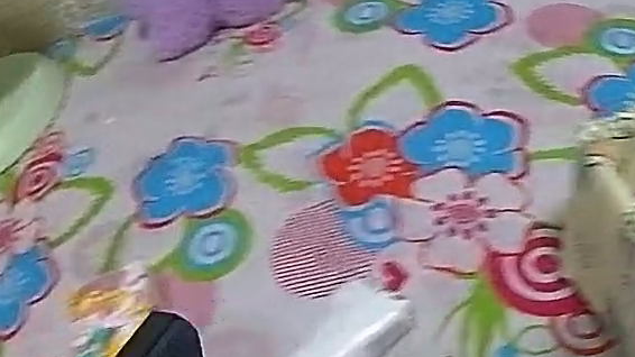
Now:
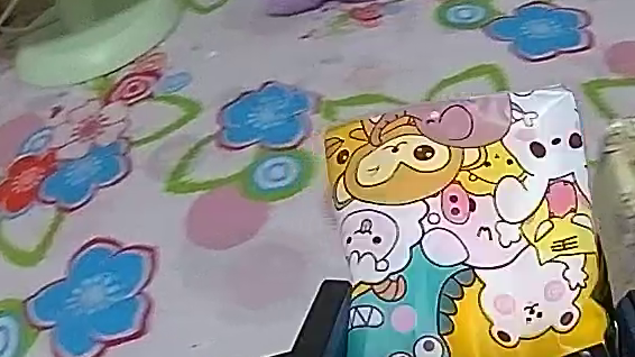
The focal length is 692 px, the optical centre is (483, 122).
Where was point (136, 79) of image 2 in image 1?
[38, 167]
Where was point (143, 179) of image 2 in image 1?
[73, 283]
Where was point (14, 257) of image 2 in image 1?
out of view
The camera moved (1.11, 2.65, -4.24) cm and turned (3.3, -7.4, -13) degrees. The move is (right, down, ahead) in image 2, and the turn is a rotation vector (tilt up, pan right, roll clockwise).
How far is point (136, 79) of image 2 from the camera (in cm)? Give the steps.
Match in image 1: (38, 167)
Lens distortion: too large to triangulate
Depth ≈ 51.5 cm
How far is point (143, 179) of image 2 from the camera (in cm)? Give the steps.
Match in image 1: (73, 283)
Lens distortion: too large to triangulate
Depth ≈ 41.2 cm
